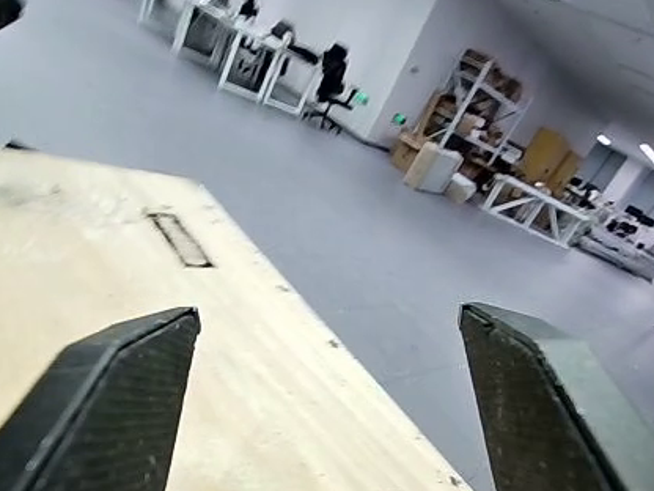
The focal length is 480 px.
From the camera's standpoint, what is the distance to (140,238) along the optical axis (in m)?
0.547

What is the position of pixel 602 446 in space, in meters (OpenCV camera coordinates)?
(0.033, 0.024, 0.056)

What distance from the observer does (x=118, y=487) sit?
0.065 m

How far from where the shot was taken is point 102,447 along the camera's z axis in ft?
0.201

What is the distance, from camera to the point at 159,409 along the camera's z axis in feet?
0.263

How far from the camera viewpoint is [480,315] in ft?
0.295

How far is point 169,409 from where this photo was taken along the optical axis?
85 mm

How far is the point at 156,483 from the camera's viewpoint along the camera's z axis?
7.9 cm

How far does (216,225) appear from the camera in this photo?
2.158 feet

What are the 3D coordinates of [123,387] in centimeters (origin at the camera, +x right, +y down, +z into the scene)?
(-2.9, 2.1, 6.7)

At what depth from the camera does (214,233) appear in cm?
63.3
